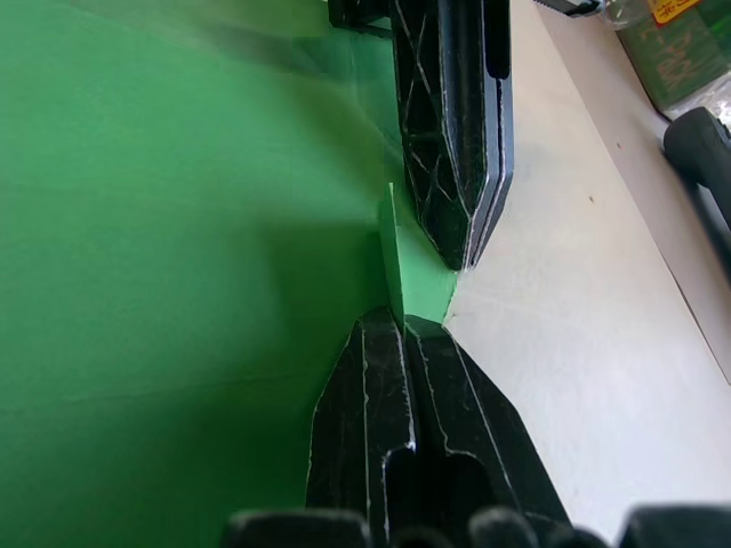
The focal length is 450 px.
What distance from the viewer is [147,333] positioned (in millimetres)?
78

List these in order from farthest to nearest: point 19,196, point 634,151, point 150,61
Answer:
1. point 634,151
2. point 150,61
3. point 19,196

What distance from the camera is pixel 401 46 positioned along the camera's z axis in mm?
110

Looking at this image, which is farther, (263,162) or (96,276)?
(263,162)

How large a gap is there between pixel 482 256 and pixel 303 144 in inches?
2.40

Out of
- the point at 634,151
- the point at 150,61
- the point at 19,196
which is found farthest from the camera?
the point at 634,151

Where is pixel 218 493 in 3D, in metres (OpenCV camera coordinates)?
(-0.024, 0.037, 0.074)

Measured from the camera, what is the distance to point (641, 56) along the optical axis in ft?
0.994

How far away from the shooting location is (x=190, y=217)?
0.091 m

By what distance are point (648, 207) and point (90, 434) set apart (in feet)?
0.797

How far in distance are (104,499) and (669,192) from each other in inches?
11.20

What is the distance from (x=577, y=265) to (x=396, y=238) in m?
0.084

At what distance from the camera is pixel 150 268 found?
0.083 meters

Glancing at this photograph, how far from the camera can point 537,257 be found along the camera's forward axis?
0.148m

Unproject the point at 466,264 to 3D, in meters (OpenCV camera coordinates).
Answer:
(0.028, -0.002, 0.121)

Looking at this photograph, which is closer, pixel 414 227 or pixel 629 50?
pixel 414 227

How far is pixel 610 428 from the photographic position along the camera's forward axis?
132 millimetres

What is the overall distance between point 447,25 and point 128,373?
0.097 meters

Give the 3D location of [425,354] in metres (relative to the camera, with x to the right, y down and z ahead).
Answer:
(0.010, 0.014, 0.074)

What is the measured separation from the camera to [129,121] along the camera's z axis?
0.302ft

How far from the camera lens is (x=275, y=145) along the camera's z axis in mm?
110

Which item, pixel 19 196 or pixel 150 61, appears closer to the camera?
pixel 19 196

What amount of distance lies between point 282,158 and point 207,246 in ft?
0.106
